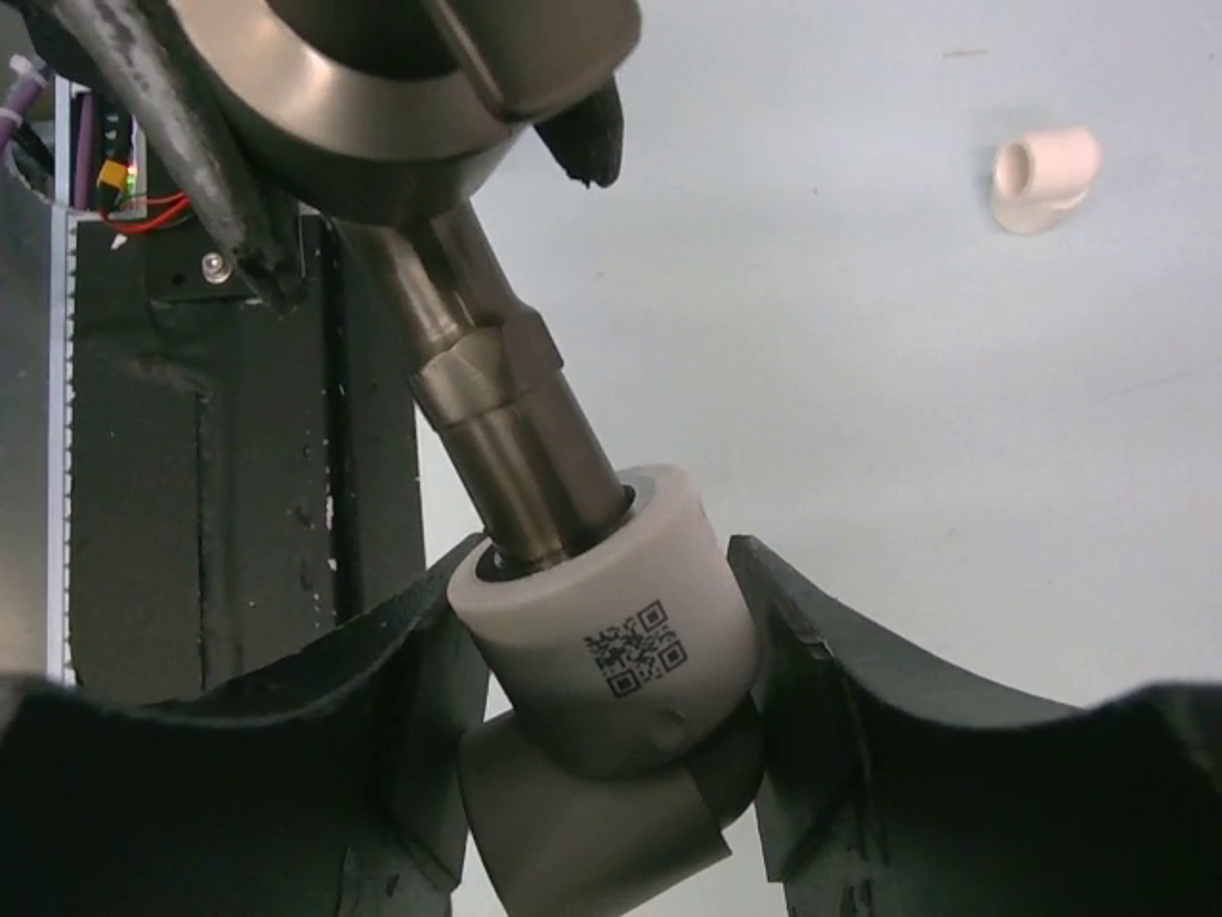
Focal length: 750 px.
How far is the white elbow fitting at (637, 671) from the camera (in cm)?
10.4
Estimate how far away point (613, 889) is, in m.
0.101
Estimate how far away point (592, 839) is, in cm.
10.0
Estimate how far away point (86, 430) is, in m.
0.344
